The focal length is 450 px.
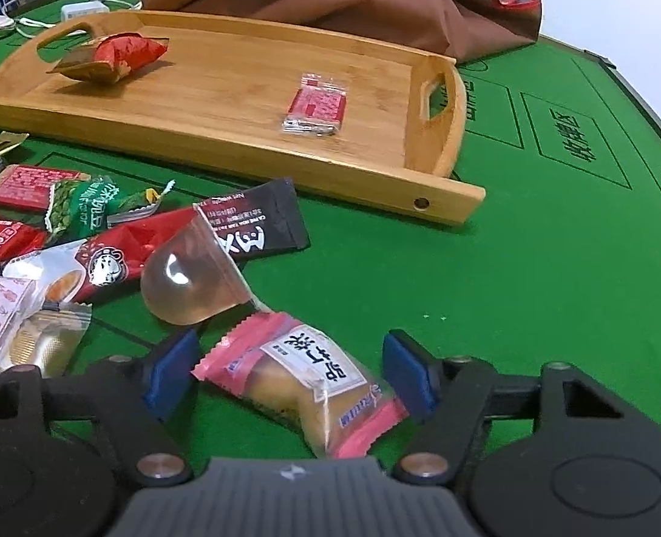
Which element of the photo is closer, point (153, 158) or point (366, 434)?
point (366, 434)

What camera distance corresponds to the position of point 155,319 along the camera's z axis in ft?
0.569

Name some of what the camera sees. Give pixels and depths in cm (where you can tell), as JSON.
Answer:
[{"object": "black sachet", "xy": [264, 226], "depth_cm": 21.1}, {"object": "pink-wrapped cake", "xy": [312, 380], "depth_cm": 13.9}, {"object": "clear jelly cup", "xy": [191, 286]}]

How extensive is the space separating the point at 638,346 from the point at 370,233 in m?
0.165

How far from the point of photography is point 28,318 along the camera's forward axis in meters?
0.143

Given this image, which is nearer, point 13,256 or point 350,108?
point 13,256

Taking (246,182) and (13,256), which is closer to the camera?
(13,256)

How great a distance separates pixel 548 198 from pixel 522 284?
0.339ft

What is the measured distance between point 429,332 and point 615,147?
14.33 inches

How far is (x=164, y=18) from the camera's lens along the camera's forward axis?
0.416 metres

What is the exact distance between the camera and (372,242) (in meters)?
0.232

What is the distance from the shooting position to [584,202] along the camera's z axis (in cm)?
30.0

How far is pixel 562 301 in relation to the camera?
220 mm

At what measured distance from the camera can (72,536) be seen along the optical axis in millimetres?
39

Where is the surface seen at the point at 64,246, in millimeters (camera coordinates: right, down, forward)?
(-115, -7, 172)

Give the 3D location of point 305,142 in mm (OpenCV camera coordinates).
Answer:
(-15, -77, 272)

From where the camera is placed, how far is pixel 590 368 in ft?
0.626

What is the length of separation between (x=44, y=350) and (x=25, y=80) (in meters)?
0.274
